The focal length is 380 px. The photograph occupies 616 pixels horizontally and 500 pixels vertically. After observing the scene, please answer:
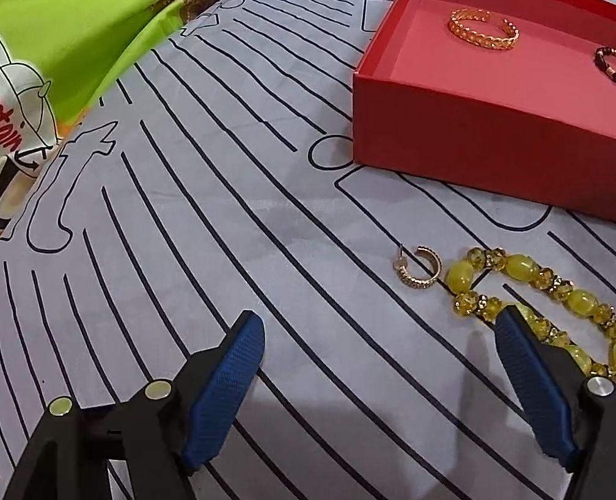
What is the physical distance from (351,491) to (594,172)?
156 millimetres

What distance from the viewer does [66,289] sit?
0.150m

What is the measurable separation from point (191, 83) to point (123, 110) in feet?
0.164

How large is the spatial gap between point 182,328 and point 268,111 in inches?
4.97

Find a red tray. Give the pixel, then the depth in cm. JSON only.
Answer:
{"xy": [499, 157], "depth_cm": 13.5}

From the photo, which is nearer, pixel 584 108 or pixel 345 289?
pixel 345 289

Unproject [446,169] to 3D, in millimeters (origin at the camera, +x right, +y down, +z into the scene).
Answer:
(60, -35, 153)

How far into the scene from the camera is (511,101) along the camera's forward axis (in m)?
0.190

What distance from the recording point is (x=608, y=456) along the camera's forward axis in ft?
0.144

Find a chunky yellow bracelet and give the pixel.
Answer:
(542,297)

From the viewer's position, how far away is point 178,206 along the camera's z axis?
17.0 centimetres

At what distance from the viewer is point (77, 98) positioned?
26.5cm

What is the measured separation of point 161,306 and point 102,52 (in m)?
0.254

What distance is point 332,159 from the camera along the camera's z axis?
6.95 inches

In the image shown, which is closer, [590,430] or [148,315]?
[590,430]

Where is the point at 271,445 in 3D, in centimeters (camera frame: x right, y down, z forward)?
(-1.5, 6.6, 11.5)

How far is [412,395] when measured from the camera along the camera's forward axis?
11.9 centimetres

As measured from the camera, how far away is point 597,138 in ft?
0.353
